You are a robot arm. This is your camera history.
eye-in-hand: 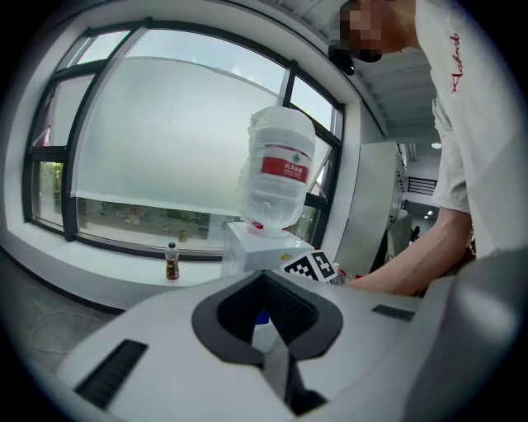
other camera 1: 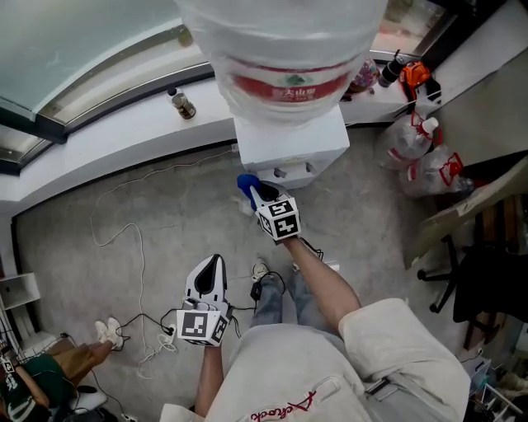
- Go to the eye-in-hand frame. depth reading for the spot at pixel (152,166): 69.0 centimetres.
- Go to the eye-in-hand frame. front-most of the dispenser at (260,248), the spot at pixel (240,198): The dispenser at (260,248).
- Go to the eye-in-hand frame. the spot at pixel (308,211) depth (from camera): 162.4 centimetres.
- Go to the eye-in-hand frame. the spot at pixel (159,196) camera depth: 75.7 centimetres.
